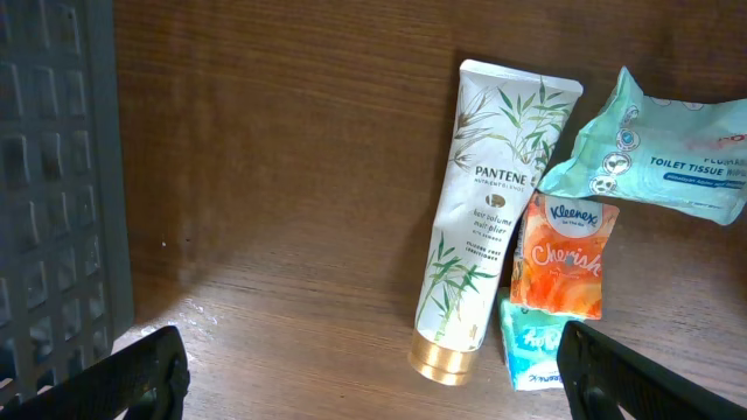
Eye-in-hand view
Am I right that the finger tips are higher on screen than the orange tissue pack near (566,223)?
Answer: No.
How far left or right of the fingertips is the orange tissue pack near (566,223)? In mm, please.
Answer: Right: 122 mm.
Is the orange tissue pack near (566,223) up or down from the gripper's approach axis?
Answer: Down.
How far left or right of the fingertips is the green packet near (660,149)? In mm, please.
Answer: Right: 160 mm.
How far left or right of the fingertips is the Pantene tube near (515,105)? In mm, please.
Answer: Right: 88 mm.
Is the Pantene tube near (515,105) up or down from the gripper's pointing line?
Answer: Up.
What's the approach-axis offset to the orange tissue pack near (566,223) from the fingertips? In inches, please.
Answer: About 5.5 in.
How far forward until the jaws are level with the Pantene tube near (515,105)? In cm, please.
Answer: About 16.8 cm.
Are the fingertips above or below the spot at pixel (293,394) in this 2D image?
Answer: Above.
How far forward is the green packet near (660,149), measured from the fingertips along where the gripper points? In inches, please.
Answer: About 5.2 in.
